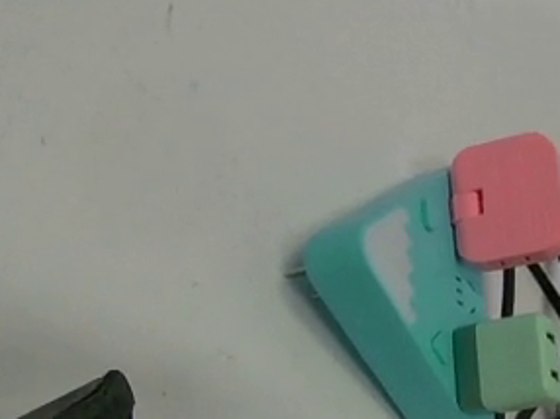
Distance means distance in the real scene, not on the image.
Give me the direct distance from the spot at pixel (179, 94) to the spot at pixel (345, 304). 11.6 cm
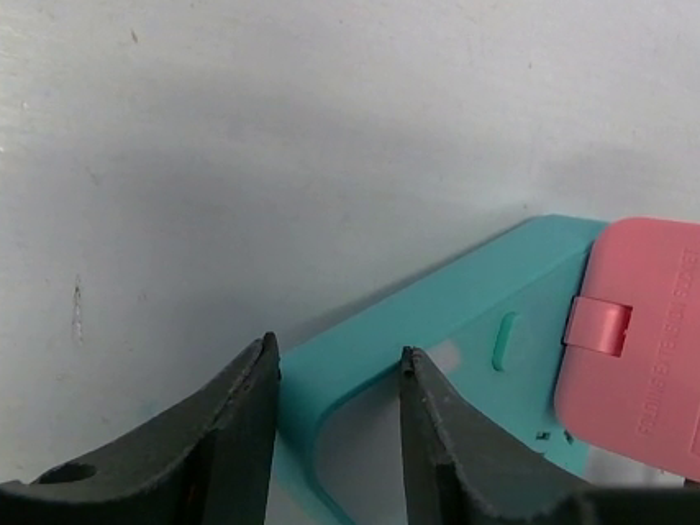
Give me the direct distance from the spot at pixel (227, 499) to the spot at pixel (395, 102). 13.5 cm
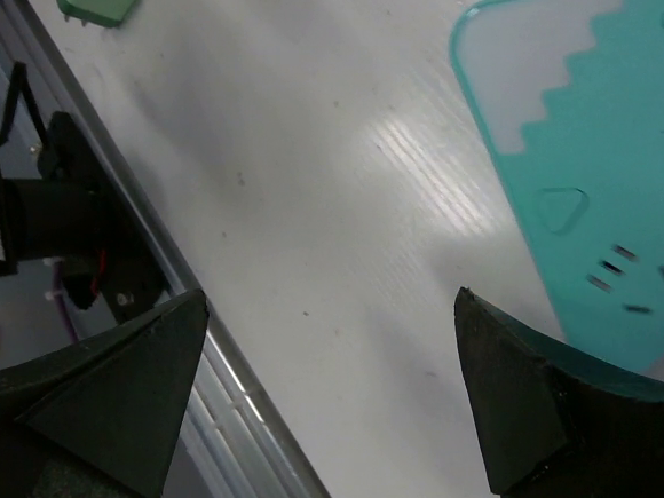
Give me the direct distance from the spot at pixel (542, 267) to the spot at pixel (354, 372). 13.2 cm
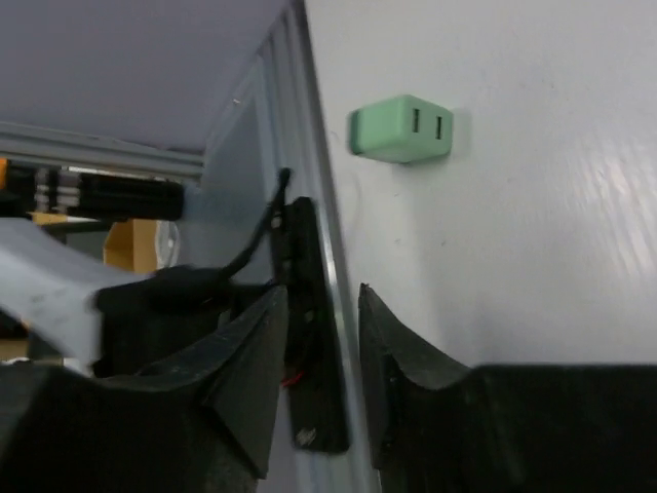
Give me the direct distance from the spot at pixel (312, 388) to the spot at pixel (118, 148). 41.9 cm
